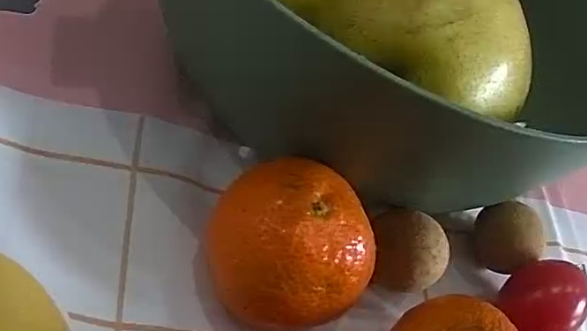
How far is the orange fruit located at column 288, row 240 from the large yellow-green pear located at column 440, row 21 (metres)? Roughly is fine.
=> 0.07 metres.
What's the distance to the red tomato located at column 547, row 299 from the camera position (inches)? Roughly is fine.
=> 8 inches.
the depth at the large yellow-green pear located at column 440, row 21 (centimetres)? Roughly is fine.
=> 15 centimetres.
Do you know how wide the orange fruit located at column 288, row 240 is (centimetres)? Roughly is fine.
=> 4 centimetres.
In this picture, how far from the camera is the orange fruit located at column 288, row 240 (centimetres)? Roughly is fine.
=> 16 centimetres.
